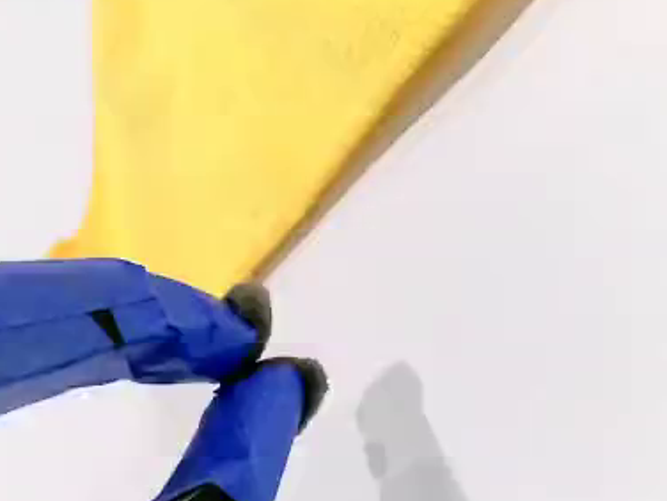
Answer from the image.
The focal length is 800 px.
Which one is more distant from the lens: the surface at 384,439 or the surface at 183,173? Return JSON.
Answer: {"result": "surface at 183,173"}
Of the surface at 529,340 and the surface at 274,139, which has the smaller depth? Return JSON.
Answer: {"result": "surface at 529,340"}
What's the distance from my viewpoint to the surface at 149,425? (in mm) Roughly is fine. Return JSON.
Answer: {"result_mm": 262}
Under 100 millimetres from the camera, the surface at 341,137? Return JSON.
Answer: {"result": false}
